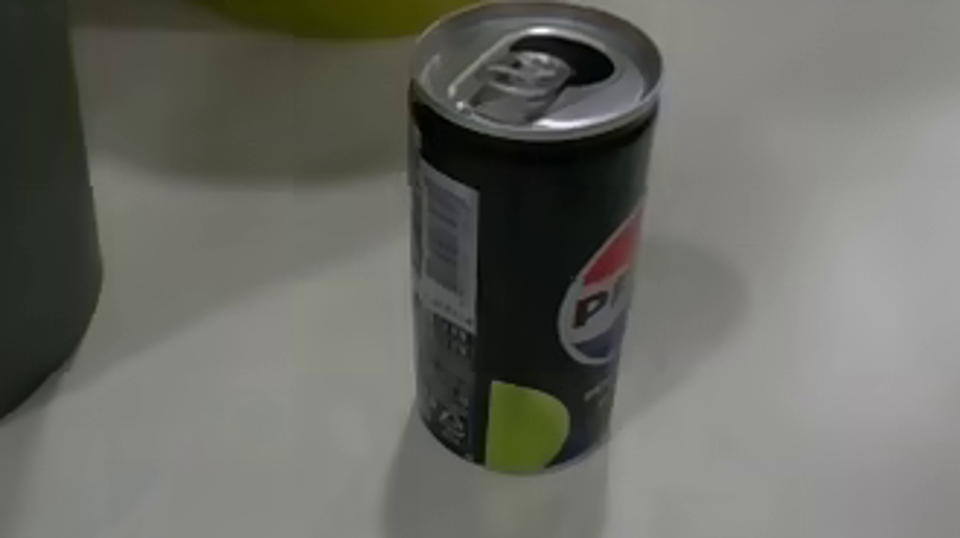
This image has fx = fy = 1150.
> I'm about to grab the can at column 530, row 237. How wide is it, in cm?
5.0 cm
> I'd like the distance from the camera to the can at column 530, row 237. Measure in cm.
23.3 cm
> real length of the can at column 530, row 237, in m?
0.112 m
